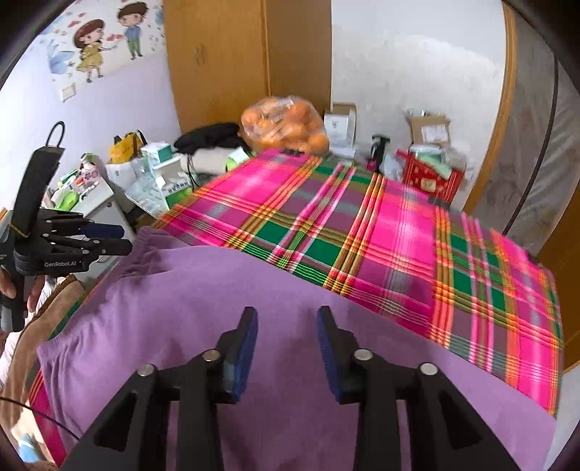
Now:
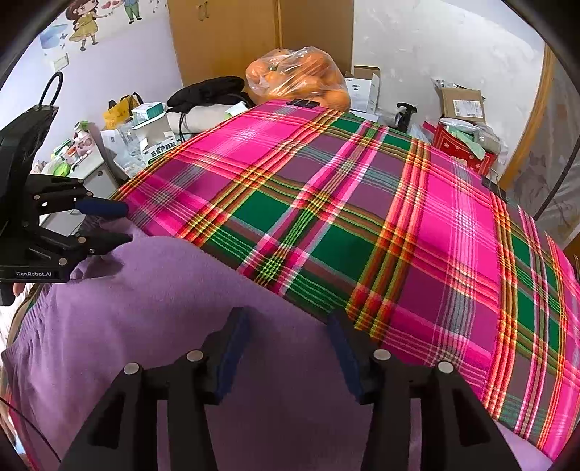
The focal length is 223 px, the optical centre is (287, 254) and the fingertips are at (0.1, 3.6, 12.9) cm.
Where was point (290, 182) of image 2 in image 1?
[288, 214]
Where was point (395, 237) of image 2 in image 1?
[354, 242]
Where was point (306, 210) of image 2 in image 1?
[300, 231]
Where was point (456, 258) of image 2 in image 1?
[397, 252]
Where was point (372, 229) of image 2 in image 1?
[340, 239]
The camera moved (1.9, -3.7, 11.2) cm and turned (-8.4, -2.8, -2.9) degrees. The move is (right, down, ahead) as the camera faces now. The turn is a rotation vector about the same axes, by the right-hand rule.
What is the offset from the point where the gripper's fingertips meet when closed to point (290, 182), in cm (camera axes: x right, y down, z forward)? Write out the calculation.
Match in image 1: (288, 214)
Lens distortion: too large to triangulate
Depth: about 19.6 cm
Right of the camera: about 0.3 cm
Down from the camera: about -6.5 cm
From the fingertips = (right, down, depth) - fingertips = (0.3, -6.5, 19.6) - (0.1, 3.6, 12.9) = (0.2, -10.1, 6.7) cm
Would closing now pinch that exact spot? no
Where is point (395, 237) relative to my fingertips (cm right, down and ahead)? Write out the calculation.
Match in image 1: (354, 242)
Lens distortion: too large to triangulate
Depth: about 15.8 cm
Right of the camera: about 8.4 cm
Down from the camera: about -1.3 cm
From the fingertips = (right, down, depth) - fingertips = (8.4, -1.3, 15.8) - (0.1, 3.6, 12.9) = (8.3, -4.9, 2.9) cm
Would closing now pinch that exact spot? no
